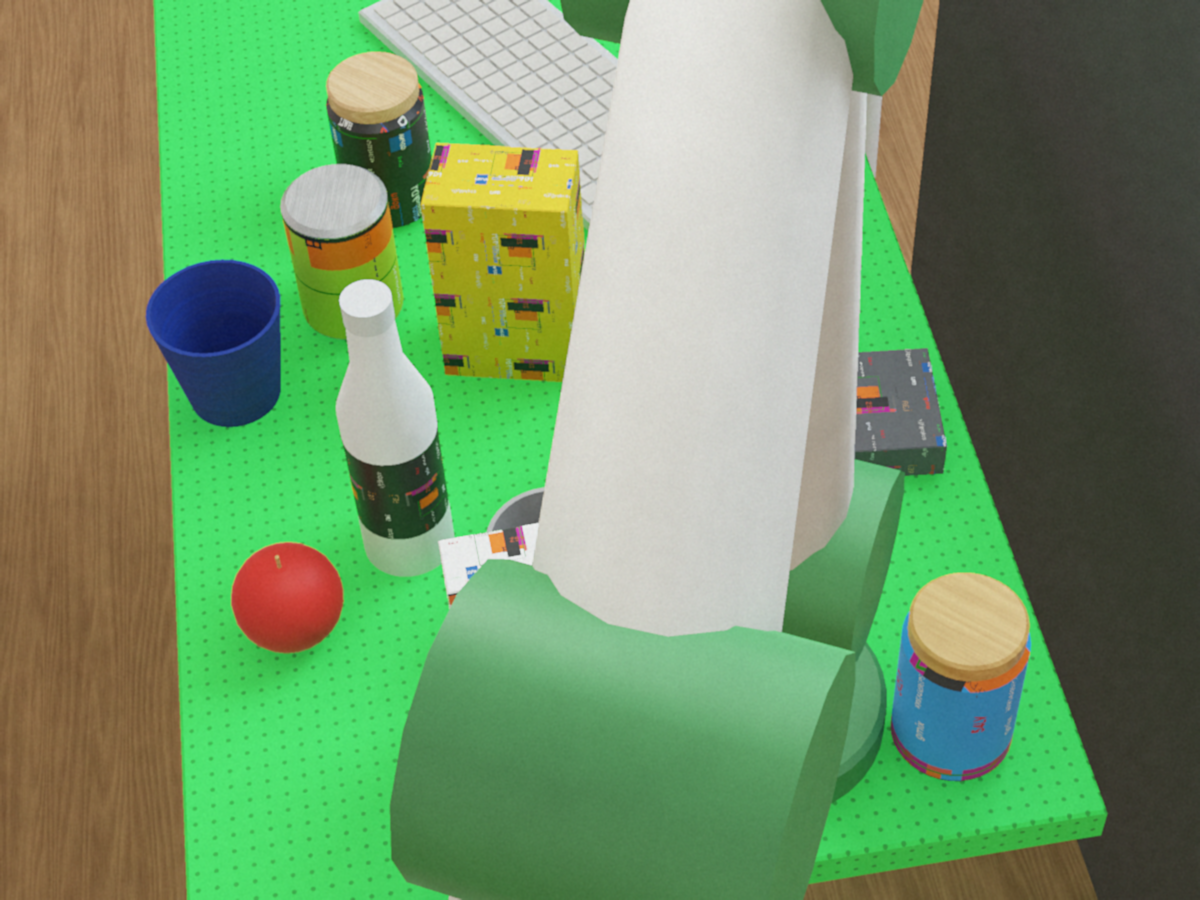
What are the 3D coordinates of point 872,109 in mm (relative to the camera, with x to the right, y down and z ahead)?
(288, -360, 2197)

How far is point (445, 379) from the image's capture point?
1472mm

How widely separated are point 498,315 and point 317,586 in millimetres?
244

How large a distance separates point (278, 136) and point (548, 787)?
1119 mm

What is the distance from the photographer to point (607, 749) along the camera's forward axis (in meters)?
0.608

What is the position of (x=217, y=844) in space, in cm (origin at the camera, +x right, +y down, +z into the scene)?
(-22.8, 23.6, 123.9)

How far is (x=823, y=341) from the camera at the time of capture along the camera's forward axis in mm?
926

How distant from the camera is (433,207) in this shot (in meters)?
1.348

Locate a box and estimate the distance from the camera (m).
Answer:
(899,412), 1.396 m

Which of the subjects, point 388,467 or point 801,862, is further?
point 388,467

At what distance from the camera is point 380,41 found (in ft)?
5.633

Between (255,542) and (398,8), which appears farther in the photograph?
(398,8)

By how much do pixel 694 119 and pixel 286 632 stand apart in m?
0.675

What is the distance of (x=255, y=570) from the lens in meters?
1.291

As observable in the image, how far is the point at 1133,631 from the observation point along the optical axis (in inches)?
65.65

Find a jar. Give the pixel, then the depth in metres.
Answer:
(960,676), 1.161 metres

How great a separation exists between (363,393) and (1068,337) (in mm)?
718

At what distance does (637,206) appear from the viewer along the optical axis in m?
0.687

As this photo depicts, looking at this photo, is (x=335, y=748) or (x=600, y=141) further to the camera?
(x=600, y=141)
